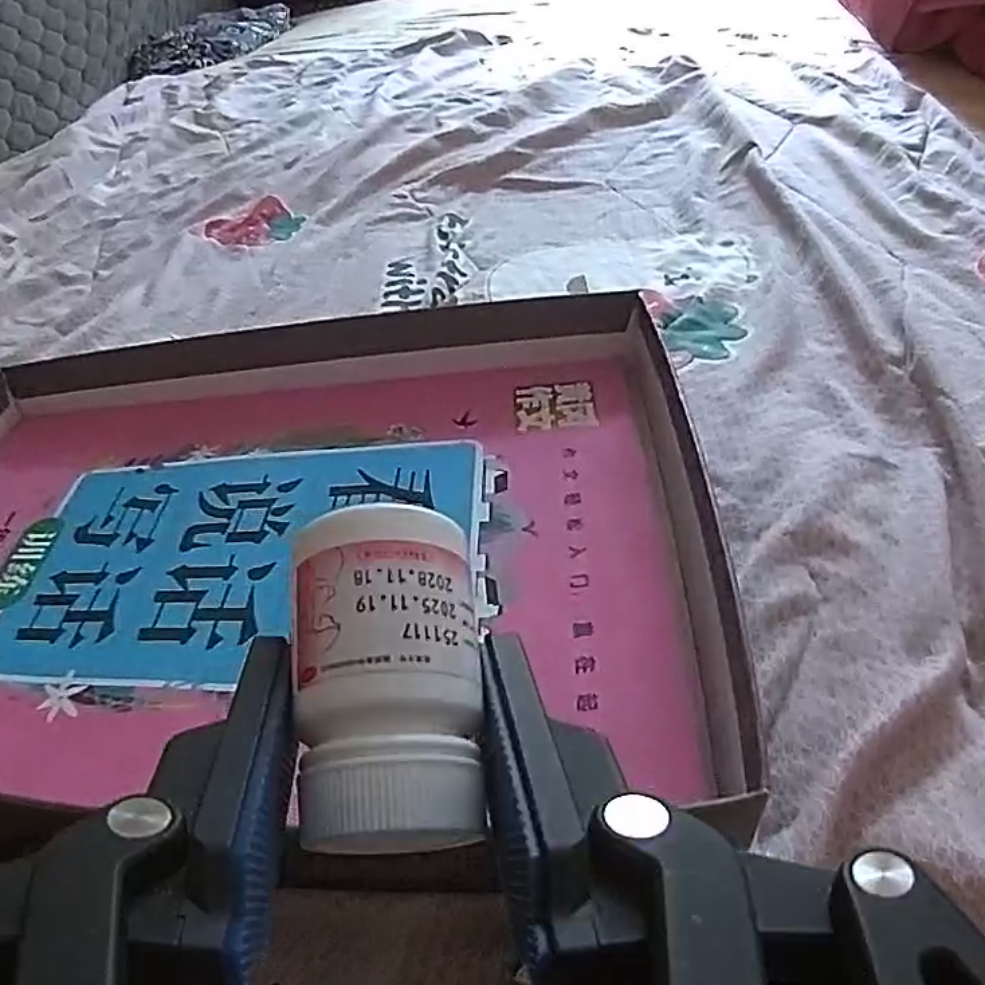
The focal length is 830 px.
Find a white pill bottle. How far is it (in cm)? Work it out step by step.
Pixel: (387, 626)
Edge pixels: (295, 682), (481, 674)
Apparent size = √((481 − 295)² + (682 − 674)²) = 186 px
Physical size ≈ 2.4 cm
Distance from the camera = focal length × physical size / apparent size = 830 × 2.4 / 186 = 10.7 cm
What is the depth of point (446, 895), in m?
0.161
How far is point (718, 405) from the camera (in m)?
0.298
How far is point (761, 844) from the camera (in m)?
0.154
